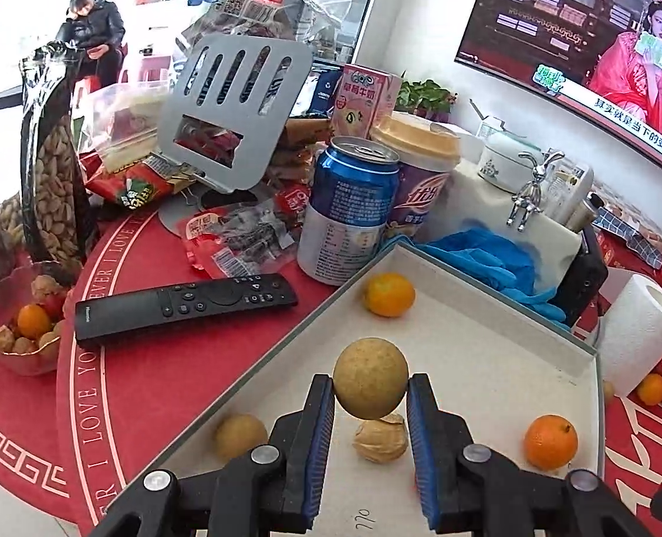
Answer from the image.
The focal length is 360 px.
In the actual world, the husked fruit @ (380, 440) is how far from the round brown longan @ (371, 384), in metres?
approx. 0.077 metres
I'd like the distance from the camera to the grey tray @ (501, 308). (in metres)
approx. 0.276 metres
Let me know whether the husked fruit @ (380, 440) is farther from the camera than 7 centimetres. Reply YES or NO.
YES
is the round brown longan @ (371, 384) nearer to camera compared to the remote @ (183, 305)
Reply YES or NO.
YES
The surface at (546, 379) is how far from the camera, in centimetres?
approx. 25.0 centimetres
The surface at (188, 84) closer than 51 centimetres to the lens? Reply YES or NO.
YES
